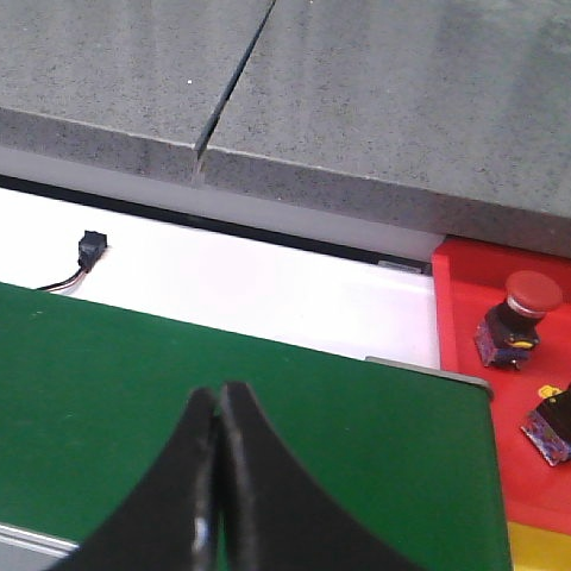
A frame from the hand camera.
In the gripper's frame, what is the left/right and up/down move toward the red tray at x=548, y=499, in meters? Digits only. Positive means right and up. +0.213, -0.202
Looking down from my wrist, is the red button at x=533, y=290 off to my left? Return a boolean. false
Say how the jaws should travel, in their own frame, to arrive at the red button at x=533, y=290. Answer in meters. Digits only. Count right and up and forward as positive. +0.219, -0.087, +0.287
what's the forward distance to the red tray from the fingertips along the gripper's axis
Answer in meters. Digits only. 0.211
